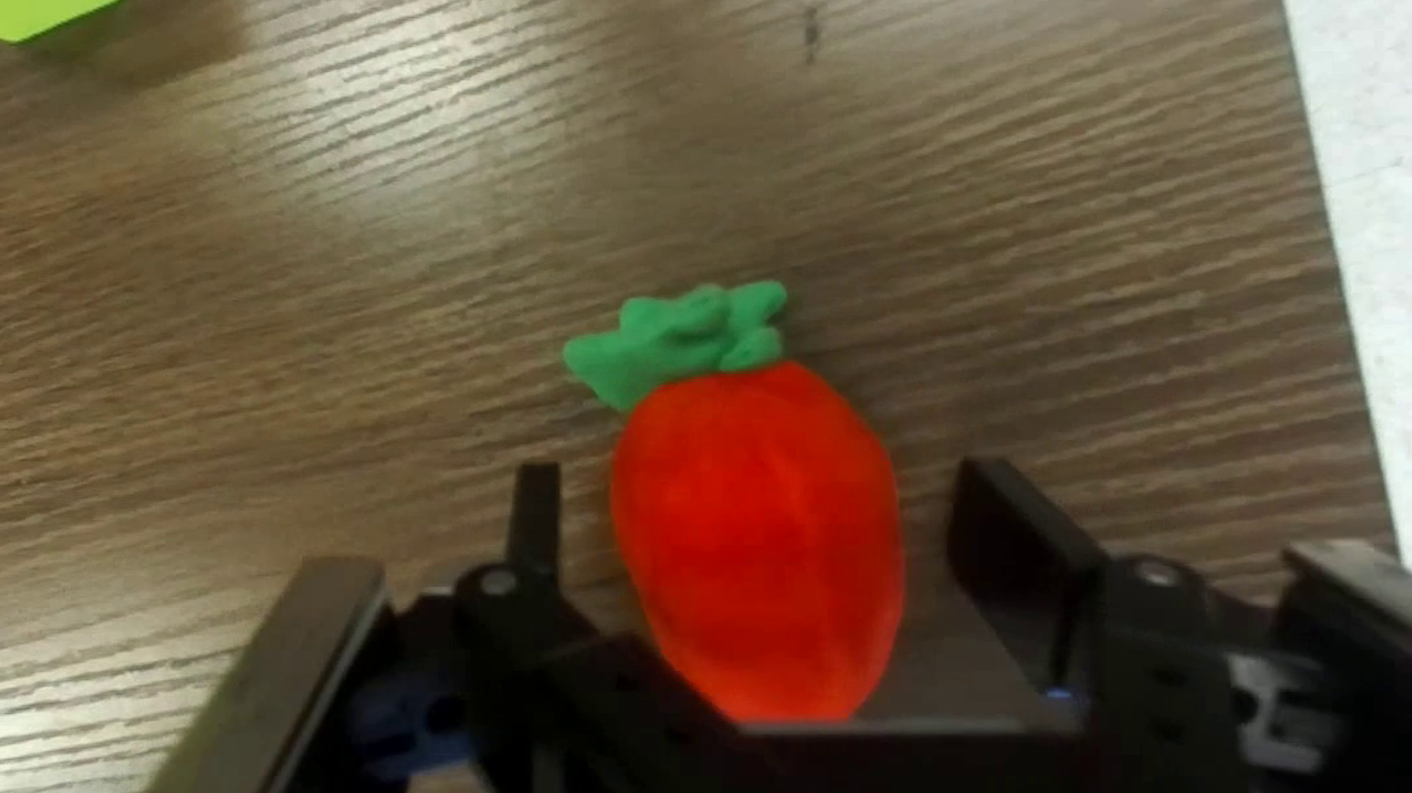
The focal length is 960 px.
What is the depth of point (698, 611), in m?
0.152
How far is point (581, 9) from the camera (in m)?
0.182
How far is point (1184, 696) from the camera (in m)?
0.093
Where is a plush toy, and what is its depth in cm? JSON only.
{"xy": [750, 495], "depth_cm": 14.9}
